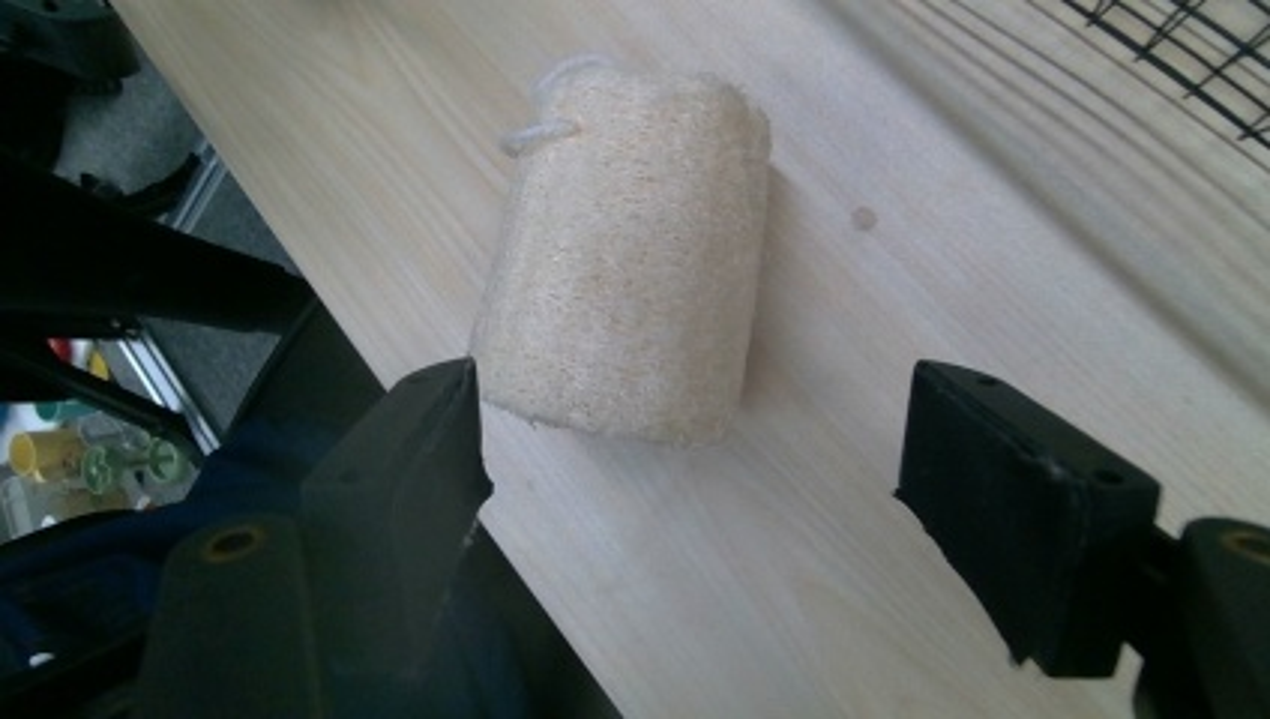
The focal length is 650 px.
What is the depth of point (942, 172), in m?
0.16
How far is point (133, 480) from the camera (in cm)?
135.4
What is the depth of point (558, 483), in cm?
20.8
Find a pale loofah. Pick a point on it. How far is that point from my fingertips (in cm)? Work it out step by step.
Where the fingertips would meet: at (685, 396), depth: about 11.2 cm
Pale loofah: at (609, 337), depth: about 13.4 cm
Ahead = object depth - fingertip depth = 13.4 - 11.2 = 2.2 cm
Right of the fingertips: about -1.4 cm
Down from the fingertips: about -1.1 cm
Distance = sqrt(ahead^2 + right^2 + down^2) = sqrt(2.2^2 + (-1.4)^2 + (-1.1)^2) = 2.8 cm
